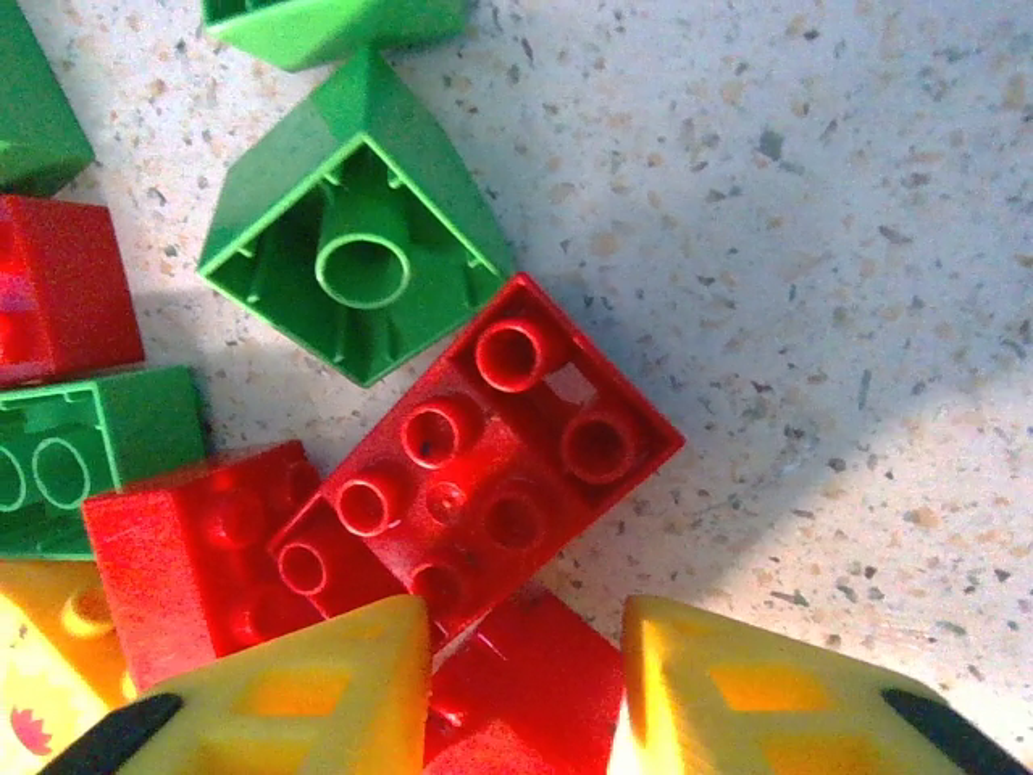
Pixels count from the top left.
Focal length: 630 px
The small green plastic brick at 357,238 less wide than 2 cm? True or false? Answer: False.
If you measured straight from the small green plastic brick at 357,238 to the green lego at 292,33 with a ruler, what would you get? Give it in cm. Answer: 3.2 cm.
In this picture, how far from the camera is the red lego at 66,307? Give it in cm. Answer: 11.3 cm.
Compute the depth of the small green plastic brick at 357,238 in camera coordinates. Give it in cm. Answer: 8.5 cm.
